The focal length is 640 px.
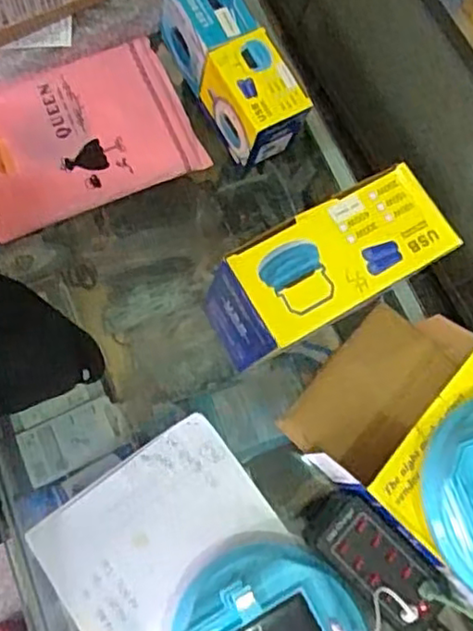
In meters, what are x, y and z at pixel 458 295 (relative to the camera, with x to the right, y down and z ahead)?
(0.486, -0.050, 1.475)

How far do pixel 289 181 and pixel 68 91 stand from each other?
15.27 inches

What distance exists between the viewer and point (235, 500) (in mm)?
679

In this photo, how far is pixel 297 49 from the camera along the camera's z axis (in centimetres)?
157.5

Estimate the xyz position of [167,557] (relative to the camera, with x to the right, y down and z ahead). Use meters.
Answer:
(-0.070, 0.234, 0.663)

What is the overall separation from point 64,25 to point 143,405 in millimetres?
489

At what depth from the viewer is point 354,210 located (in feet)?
1.80

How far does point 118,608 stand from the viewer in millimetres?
647

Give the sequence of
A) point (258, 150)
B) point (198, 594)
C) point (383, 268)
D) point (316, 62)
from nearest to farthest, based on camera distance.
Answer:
point (383, 268)
point (198, 594)
point (258, 150)
point (316, 62)

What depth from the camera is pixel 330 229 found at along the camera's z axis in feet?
1.78

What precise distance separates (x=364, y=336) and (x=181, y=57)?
384 mm

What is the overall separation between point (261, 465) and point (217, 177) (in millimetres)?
422

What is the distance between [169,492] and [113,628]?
0.13 m

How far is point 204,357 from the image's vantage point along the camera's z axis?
2.854ft

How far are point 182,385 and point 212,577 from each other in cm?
29.6

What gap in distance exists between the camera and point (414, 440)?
63.0 cm

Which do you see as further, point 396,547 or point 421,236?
point 396,547

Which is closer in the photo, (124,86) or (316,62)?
(124,86)

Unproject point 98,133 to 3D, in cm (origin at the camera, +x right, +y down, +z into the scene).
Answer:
(-16.2, -21.4, 72.4)

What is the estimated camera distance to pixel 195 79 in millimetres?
731

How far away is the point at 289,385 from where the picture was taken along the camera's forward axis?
35.56 inches

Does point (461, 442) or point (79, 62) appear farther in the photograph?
point (79, 62)

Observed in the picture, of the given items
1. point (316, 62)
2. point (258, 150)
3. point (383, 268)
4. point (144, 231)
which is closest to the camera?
point (383, 268)
